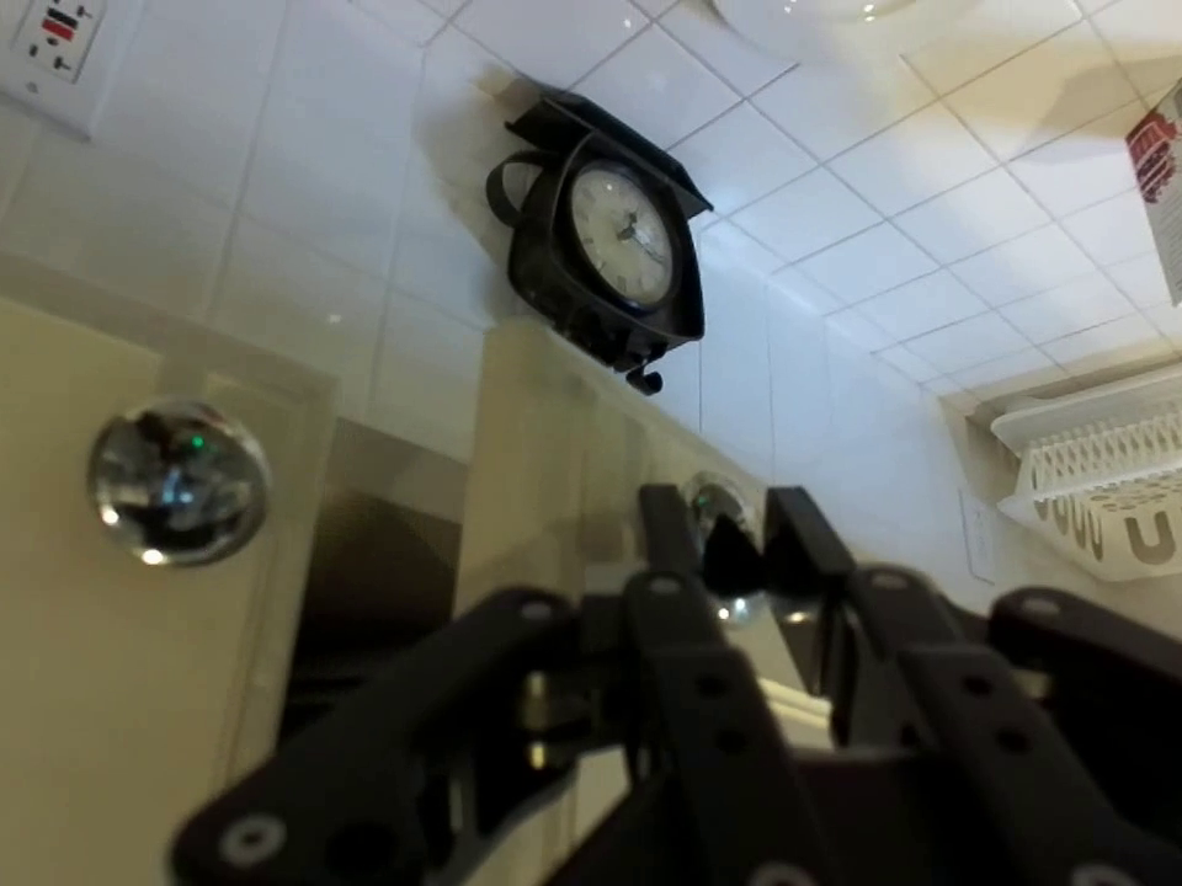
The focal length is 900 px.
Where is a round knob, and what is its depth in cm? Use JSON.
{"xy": [181, 475], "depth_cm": 16.3}
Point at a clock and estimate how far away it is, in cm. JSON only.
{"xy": [602, 262], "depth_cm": 71.3}
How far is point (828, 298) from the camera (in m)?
0.994
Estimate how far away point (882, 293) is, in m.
0.979
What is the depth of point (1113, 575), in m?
1.420
